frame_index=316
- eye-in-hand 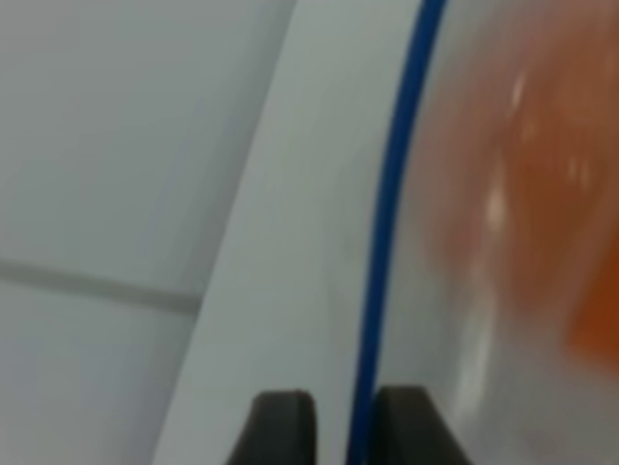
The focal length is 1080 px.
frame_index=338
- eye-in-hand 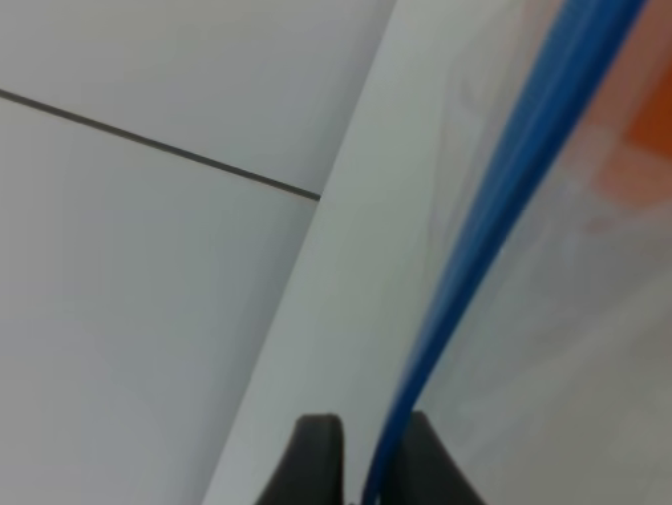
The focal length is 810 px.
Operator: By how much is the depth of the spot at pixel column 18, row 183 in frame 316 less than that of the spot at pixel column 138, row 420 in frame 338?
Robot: 6.7 cm
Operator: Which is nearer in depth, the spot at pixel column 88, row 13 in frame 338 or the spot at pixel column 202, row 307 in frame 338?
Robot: The spot at pixel column 88, row 13 in frame 338
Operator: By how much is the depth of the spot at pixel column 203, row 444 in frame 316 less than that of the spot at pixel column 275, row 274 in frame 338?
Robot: 7.4 cm
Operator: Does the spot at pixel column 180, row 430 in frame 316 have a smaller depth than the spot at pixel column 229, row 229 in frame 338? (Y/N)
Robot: Y
